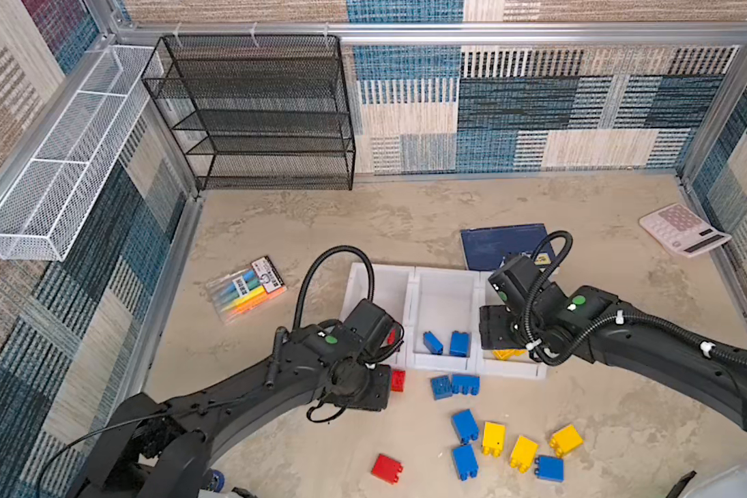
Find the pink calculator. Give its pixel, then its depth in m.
(690, 235), 1.088 m
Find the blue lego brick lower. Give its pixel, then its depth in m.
(466, 466), 0.806 m
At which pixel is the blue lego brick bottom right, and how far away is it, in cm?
(552, 469), 81.7 cm
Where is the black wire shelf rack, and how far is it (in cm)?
(241, 110), 111.2 cm
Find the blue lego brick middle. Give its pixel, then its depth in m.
(464, 422), 0.856 m
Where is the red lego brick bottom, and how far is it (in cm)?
(389, 469), 81.8 cm
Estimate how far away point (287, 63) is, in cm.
102.9
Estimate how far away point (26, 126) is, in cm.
75.5
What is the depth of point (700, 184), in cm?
122.4
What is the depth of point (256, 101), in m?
1.10
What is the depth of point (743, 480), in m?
0.52
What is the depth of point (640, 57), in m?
1.04
